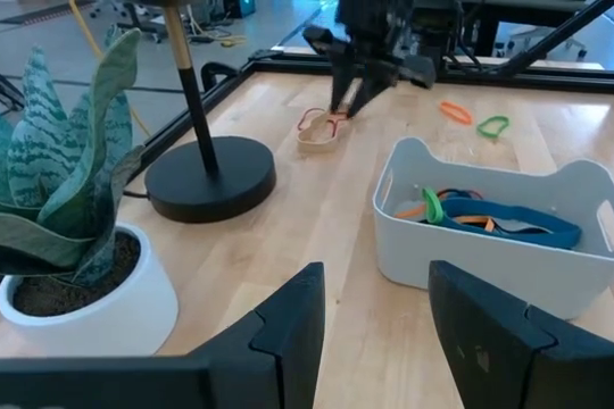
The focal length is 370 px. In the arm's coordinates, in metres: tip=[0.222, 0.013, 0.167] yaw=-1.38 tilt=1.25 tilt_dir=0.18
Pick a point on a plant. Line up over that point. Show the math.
Plant: pixel (54, 172)
Where the gripper would land: below the image
Error right in the image ≈ -0.181 m
Error up in the image ≈ 0.110 m
Image right, in the arm's axes = (cos(yaw), sin(yaw)) = (cos(-1.38), sin(-1.38)) = (0.190, -0.982)
Image up, in the arm's axes = (-sin(yaw), cos(yaw)) = (0.982, 0.190)
Move = error right * image right + error up * image up = -0.181 * (0.190, -0.982) + 0.110 * (0.982, 0.190) = (0.074, 0.199) m
Target = tip + move = (0.222, 0.013) + (0.074, 0.199) = (0.296, 0.212) m
Length of the move = sqrt(0.074^2 + 0.199^2) = 0.212 m
Lined up to begin with (within 0.02 m)? 0.212 >= 0.02, so no
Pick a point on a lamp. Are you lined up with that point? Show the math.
Lamp: pixel (205, 191)
Where the gripper would land: below the image
Error right in the image ≈ -0.158 m
Error up in the image ≈ 0.258 m
Image right, in the arm's axes = (cos(yaw), sin(yaw)) = (cos(-1.38), sin(-1.38)) = (0.190, -0.982)
Image up, in the arm's axes = (-sin(yaw), cos(yaw)) = (0.982, 0.190)
Move = error right * image right + error up * image up = -0.158 * (0.190, -0.982) + 0.258 * (0.982, 0.190) = (0.223, 0.204) m
Target = tip + move = (0.222, 0.013) + (0.223, 0.204) = (0.445, 0.217) m
Length of the move = sqrt(0.223^2 + 0.204^2) = 0.302 m
Lined up (within 0.02 m)? 0.302 >= 0.02, so no
